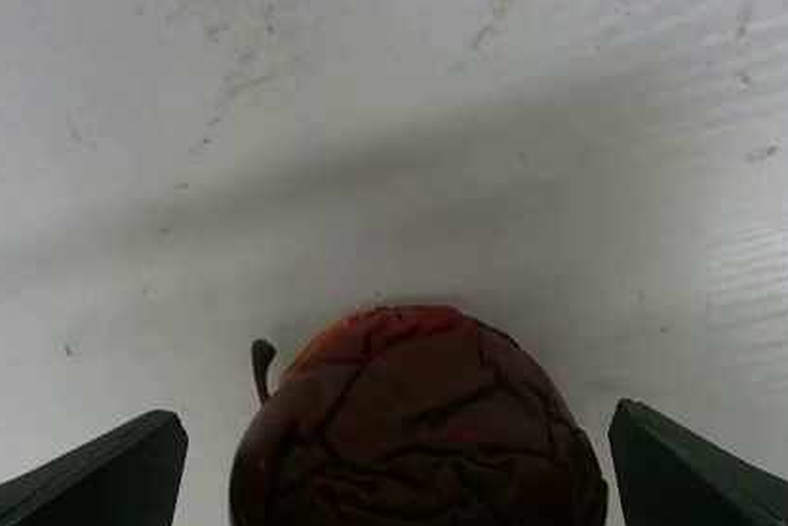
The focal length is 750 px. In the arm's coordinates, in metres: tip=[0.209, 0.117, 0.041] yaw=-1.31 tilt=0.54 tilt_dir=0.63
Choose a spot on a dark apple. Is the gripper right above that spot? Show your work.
Dark apple: at (413, 473)
Going straight down, the gripper lands at: (395, 424)
Gap right in the image ≈ 0.010 m
Gap up in the image ≈ 0.006 m (measured parallel to the ground, though from here the point appears below the landing spot)
Image right, in the arm's axes = (cos(yaw), sin(yaw)) = (cos(-1.31), sin(-1.31)) = (0.258, -0.966)
Image up, in the arm's axes = (-sin(yaw), cos(yaw)) = (0.966, 0.258)
Move = gap right * image right + gap up * image up = 0.010 * (0.258, -0.966) + 0.006 * (0.966, 0.258) = (0.008, -0.008) m
New position = tip + move = (0.209, 0.117) + (0.008, -0.008) = (0.217, 0.109) m
Distance to move = sqrt(0.008^2 + (-0.008)^2) = 0.011 m
Lined up (within 0.02 m)? 0.011 < 0.02, so yes
